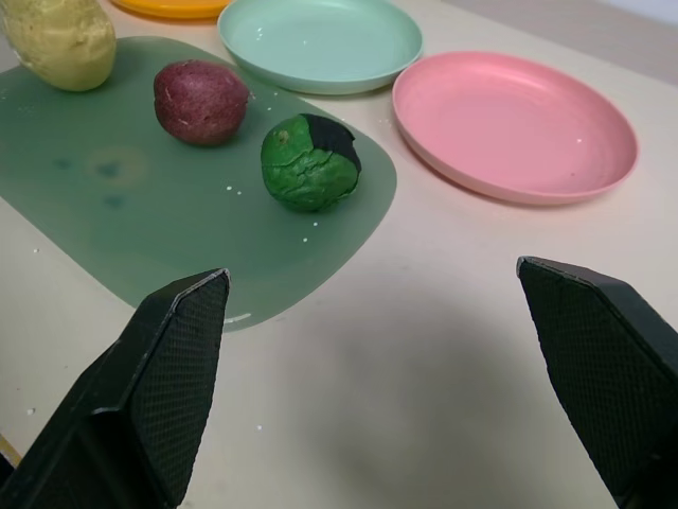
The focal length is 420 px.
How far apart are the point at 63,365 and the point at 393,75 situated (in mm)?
324

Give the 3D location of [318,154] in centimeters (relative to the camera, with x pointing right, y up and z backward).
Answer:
(-0.9, 5.6, -23.6)

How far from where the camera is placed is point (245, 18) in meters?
0.43

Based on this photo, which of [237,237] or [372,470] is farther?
[237,237]

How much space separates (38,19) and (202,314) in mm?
311

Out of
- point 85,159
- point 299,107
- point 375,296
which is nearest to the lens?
point 375,296

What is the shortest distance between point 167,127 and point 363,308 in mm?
183

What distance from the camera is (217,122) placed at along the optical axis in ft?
0.93

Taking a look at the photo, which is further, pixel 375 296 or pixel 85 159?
pixel 85 159

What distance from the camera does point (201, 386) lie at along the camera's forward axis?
81mm

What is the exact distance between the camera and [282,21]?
44.1 centimetres

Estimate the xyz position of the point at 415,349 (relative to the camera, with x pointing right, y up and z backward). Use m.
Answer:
(0.043, -0.050, -0.218)

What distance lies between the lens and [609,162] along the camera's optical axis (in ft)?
1.04

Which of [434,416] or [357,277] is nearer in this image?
[434,416]

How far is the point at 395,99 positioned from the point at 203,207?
0.18 meters

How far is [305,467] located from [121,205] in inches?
7.54

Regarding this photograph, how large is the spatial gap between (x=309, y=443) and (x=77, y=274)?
156 mm

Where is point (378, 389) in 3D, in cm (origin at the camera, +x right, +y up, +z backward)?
(2.2, -6.6, -20.4)

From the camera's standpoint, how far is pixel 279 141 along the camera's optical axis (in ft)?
0.79

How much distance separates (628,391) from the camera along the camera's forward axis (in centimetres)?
6.6

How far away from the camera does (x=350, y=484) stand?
6.96 inches

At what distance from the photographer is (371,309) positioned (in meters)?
0.23

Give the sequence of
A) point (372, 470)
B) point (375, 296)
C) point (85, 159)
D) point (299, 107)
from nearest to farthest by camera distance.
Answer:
1. point (372, 470)
2. point (375, 296)
3. point (85, 159)
4. point (299, 107)
